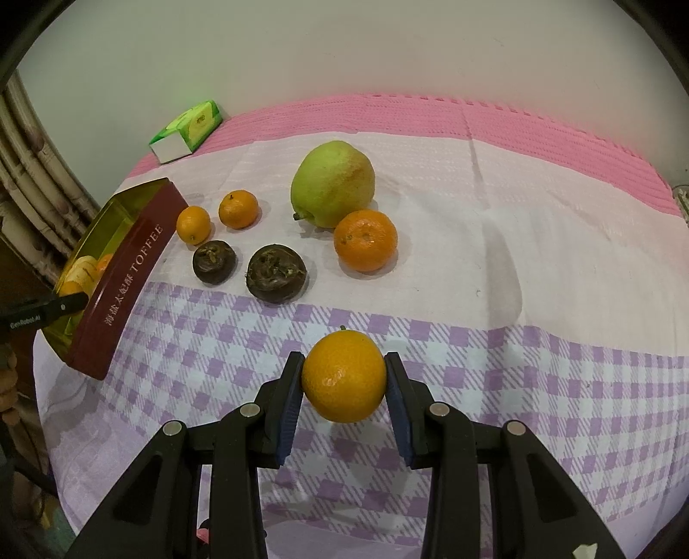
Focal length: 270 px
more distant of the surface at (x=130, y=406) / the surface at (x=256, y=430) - The surface at (x=130, y=406)
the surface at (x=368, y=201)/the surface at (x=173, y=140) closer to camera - The surface at (x=368, y=201)
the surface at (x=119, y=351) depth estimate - 18.5cm
